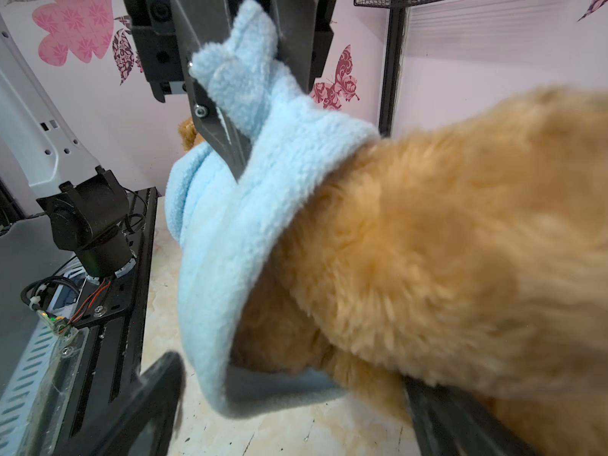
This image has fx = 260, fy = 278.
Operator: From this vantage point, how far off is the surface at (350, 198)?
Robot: 0.067 metres
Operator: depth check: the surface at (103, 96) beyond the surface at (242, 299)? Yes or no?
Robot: yes
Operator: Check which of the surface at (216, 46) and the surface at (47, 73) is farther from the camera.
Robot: the surface at (47, 73)
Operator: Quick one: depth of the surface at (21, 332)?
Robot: 0.317 metres
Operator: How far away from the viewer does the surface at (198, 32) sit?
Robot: 0.092 metres
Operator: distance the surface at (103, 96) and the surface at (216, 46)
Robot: 0.649 metres
